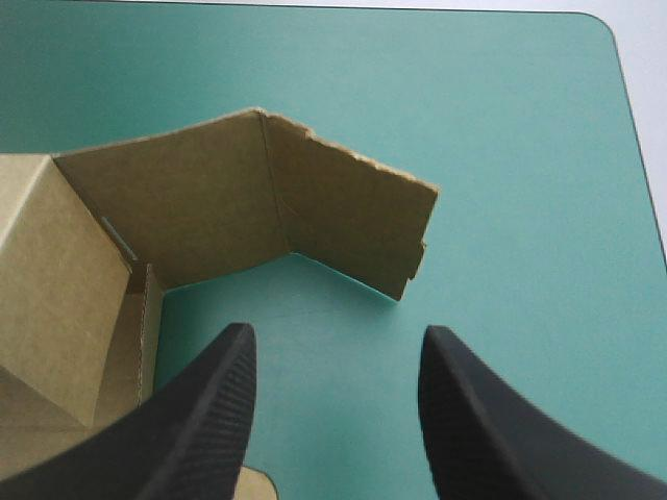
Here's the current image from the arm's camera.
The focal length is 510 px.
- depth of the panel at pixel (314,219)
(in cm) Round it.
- 37 cm
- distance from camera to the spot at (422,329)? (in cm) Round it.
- 41 cm
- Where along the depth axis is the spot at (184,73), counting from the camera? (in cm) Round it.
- 50 cm
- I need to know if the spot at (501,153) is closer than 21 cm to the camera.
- no
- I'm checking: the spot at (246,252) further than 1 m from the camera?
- no
